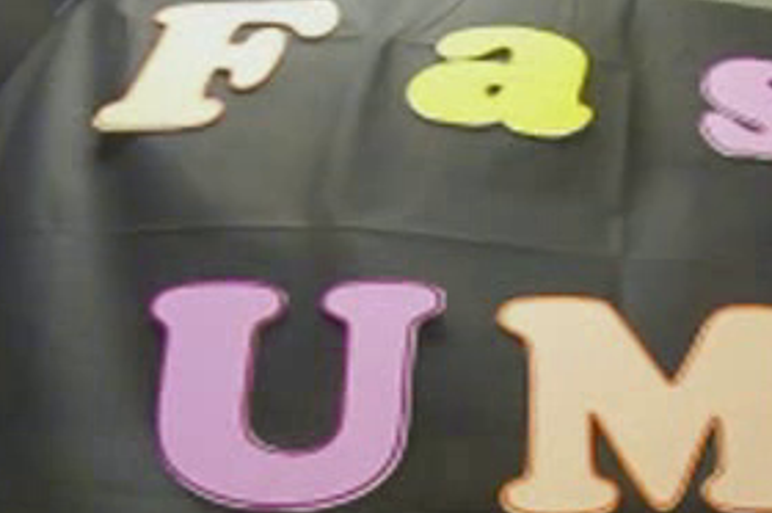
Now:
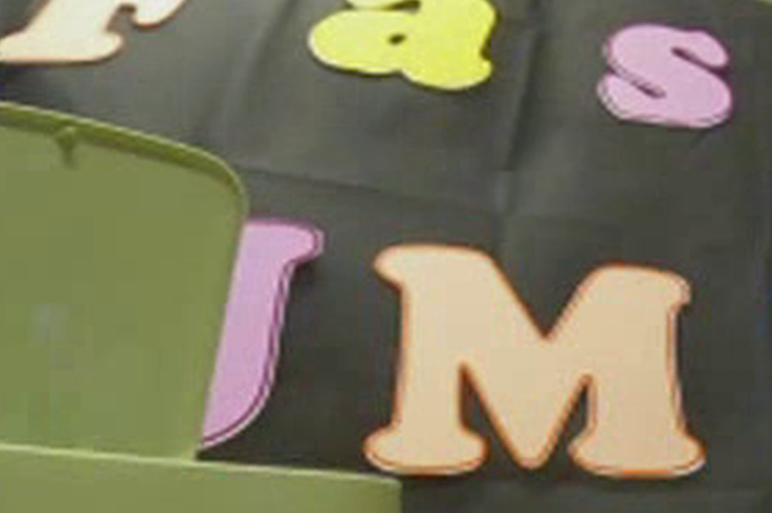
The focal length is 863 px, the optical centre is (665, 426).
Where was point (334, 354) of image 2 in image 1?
[464, 408]
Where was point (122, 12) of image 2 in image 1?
[217, 76]
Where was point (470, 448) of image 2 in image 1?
[603, 494]
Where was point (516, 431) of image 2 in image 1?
[648, 475]
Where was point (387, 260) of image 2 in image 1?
[508, 312]
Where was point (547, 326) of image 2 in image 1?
[671, 370]
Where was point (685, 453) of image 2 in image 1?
out of view
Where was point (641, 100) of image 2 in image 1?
[743, 136]
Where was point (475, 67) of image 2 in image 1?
[575, 114]
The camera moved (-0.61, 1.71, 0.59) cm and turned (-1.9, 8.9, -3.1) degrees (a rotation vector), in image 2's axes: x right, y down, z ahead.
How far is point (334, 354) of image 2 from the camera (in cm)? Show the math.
Match in image 1: (464, 408)
Lens distortion: too large to triangulate
Estimated depth ≈ 78.1 cm
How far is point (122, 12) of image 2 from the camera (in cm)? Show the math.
Match in image 1: (217, 76)
Lens distortion: too large to triangulate
Estimated depth ≈ 76.6 cm
